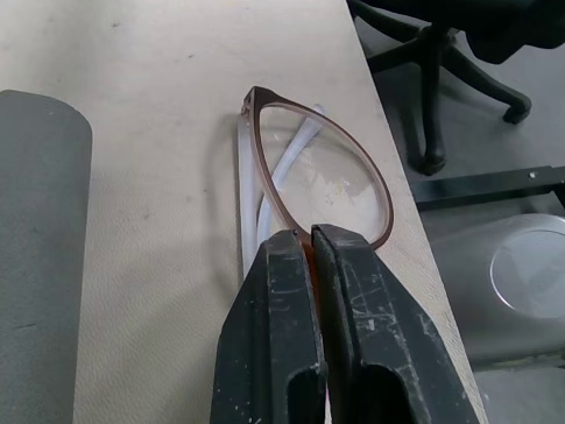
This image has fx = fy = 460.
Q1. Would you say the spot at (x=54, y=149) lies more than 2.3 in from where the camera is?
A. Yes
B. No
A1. A.

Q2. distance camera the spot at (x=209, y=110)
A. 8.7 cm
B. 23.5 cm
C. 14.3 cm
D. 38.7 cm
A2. C.

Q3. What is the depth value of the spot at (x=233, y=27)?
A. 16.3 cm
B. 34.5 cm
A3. A.

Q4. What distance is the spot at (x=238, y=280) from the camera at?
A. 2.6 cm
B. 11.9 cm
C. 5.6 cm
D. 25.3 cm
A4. B.

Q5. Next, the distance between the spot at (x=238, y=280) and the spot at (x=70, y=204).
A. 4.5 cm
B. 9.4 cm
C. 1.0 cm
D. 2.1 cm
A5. A.

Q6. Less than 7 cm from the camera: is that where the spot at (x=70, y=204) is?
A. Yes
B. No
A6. B.

